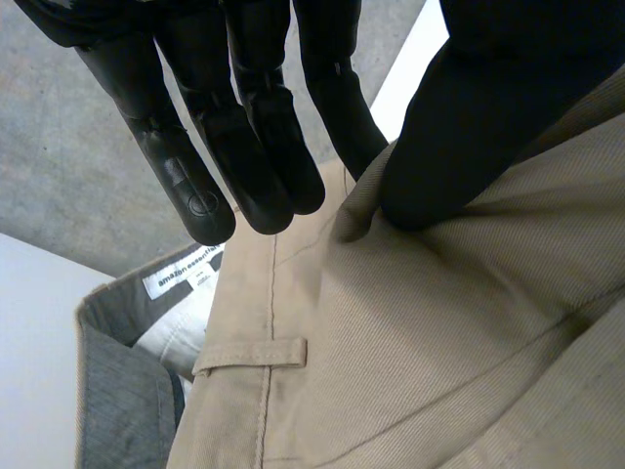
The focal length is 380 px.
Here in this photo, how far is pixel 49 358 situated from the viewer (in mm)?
430

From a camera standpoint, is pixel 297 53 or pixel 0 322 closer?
pixel 0 322

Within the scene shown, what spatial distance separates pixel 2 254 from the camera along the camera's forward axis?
44.4 cm

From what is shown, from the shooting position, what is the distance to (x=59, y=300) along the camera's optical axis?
0.439m

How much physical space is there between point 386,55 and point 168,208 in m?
0.375

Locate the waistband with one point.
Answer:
(235, 314)

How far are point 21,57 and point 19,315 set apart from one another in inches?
11.69

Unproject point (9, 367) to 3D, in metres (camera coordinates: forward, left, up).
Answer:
(0.424, 0.339, -0.145)

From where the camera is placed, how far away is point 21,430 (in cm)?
43.8

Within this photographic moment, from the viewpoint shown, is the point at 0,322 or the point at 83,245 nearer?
the point at 0,322

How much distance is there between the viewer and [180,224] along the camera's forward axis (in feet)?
1.726

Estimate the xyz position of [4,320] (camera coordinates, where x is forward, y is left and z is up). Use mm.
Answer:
(407, 331, -89)

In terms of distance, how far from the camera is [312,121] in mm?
541

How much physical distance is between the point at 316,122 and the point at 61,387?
18.31 inches

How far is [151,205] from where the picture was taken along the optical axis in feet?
1.681

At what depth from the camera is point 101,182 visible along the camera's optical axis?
0.491 m

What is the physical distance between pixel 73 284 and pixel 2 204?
0.135m
